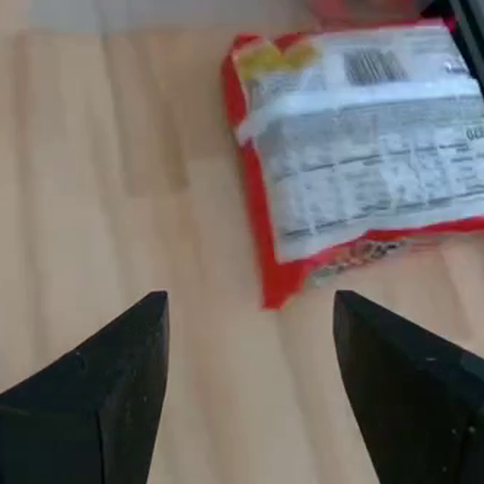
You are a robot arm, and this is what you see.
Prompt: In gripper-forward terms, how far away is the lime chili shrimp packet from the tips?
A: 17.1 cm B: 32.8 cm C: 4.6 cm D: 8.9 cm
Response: D

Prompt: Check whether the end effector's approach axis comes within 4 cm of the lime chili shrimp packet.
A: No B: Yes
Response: A

